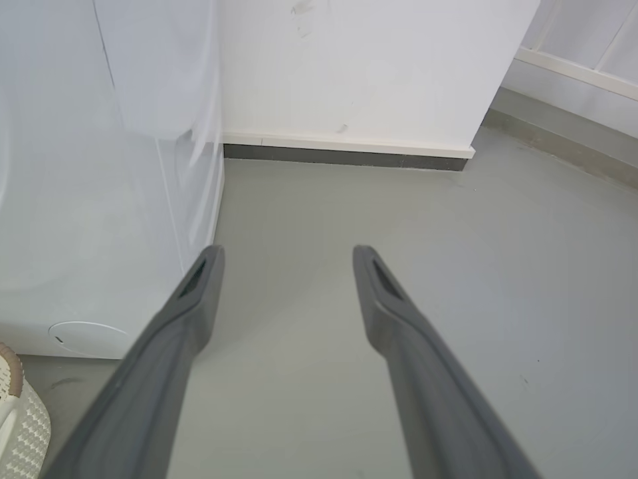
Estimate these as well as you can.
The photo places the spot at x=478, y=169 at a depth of 102.8 cm.
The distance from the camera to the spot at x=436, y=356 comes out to 7.4 cm.
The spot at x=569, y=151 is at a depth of 115.5 cm.
